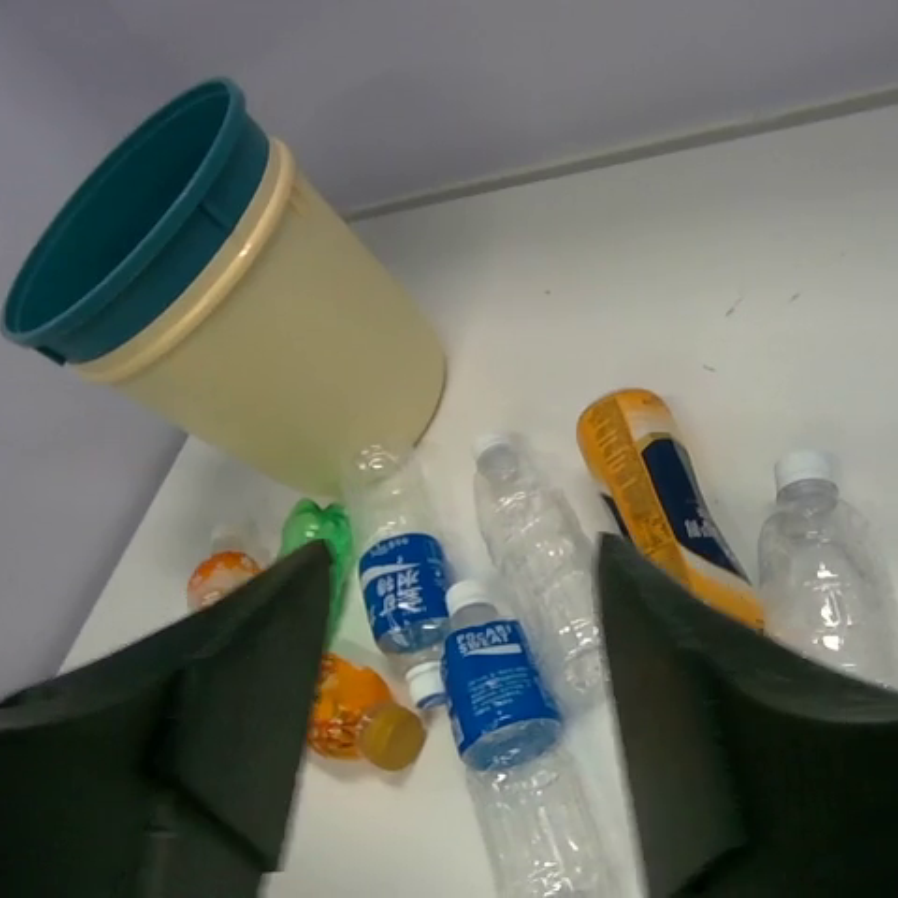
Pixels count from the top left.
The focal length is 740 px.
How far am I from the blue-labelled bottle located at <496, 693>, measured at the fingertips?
296 mm from the fingertips.
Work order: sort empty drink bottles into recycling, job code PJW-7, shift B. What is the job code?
PJW-7
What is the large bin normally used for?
holding trash
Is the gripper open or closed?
open
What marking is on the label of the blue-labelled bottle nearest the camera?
white Pocari Sweat lettering
